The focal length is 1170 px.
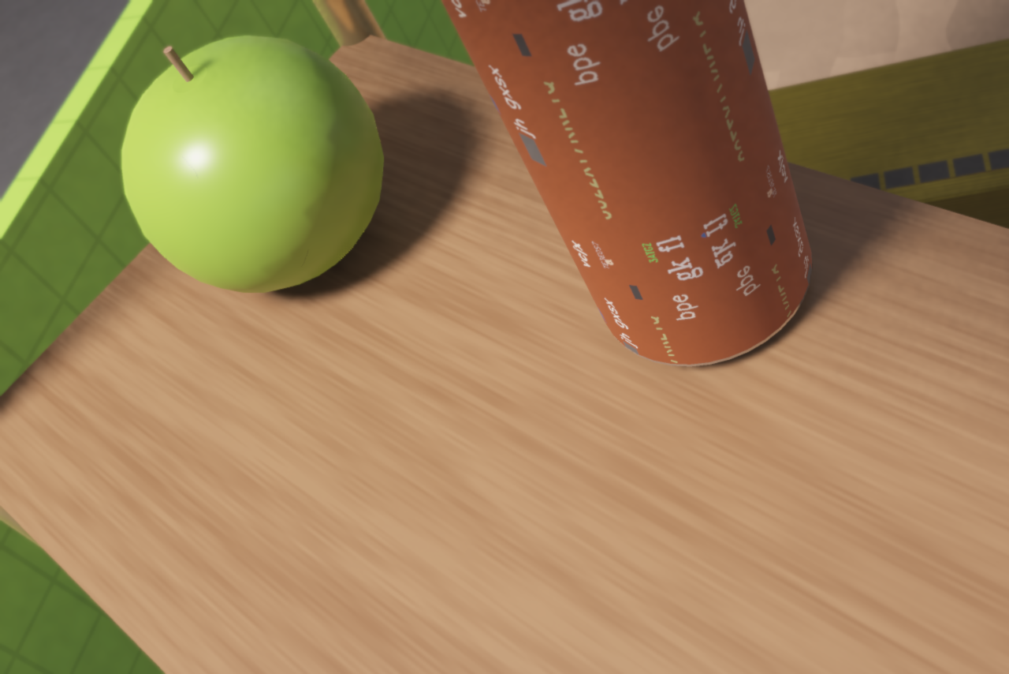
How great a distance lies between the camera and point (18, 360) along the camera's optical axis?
685mm

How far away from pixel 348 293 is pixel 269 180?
50 mm

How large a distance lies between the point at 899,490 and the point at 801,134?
519 mm

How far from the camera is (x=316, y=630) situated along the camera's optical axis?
10.83 inches

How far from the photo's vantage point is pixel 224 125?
0.300 meters

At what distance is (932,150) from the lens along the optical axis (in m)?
0.681

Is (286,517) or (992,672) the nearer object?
(992,672)

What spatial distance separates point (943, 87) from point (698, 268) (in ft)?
1.733

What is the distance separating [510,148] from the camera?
35.1 cm

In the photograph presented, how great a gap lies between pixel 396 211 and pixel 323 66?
52mm

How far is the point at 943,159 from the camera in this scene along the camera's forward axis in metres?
0.674

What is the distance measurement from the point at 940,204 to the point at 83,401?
30.1 centimetres

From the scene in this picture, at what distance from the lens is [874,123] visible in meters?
0.709

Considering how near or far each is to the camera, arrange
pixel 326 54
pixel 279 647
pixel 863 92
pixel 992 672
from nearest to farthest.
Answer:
pixel 992 672, pixel 279 647, pixel 863 92, pixel 326 54

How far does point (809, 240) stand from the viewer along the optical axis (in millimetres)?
289

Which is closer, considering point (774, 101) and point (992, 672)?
point (992, 672)

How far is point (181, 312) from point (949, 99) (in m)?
0.515

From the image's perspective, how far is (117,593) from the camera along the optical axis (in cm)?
30.5

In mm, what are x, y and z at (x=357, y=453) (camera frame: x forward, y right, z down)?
(303, -38, 30)

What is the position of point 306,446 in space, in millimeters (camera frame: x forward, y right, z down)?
(311, -53, 29)

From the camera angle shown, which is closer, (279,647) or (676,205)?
(676,205)

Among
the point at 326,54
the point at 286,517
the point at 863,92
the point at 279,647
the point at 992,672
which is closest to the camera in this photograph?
the point at 992,672

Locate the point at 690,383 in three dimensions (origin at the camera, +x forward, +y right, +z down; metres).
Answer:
(0.277, 0.044, 0.011)
